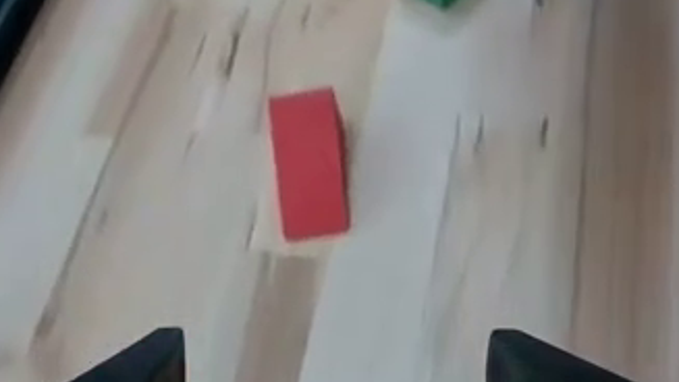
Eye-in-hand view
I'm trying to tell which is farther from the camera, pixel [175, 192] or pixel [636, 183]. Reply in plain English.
Farther: pixel [175, 192]

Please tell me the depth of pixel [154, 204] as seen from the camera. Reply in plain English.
It's roughly 32.8 centimeters from the lens.

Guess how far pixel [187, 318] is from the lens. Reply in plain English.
Depth: 29.2 centimeters.

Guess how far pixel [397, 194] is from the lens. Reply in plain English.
The camera is 30.4 centimeters from pixel [397, 194].

